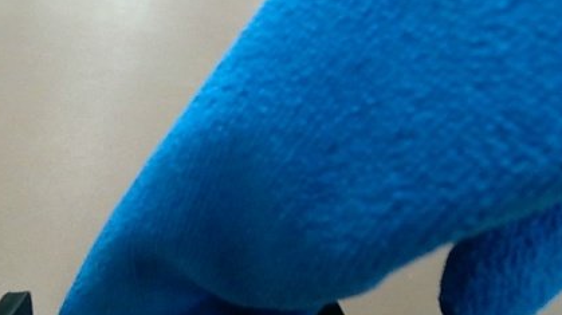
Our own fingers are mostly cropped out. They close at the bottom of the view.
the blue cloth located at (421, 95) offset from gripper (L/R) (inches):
right 1.7
